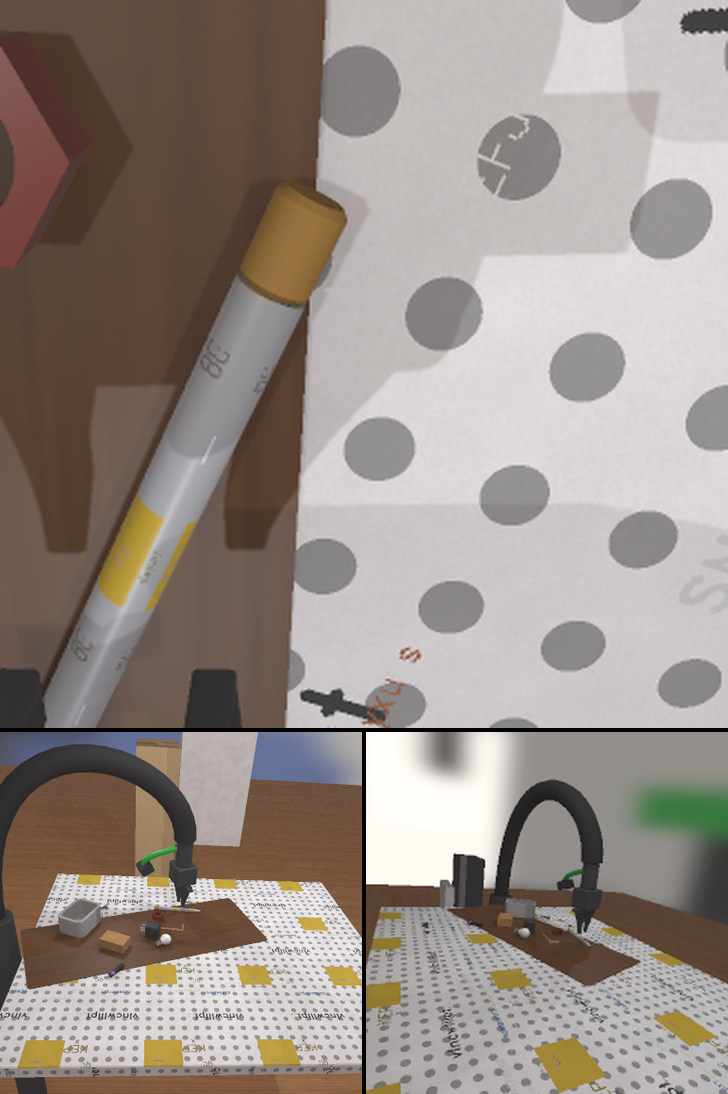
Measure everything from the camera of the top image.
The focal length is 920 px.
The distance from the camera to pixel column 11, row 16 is 0.112 m.
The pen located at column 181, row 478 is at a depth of 0.126 m.
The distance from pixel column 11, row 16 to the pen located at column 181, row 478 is 0.062 m.
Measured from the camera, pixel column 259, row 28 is 0.115 m away.
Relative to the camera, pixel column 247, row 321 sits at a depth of 0.118 m.
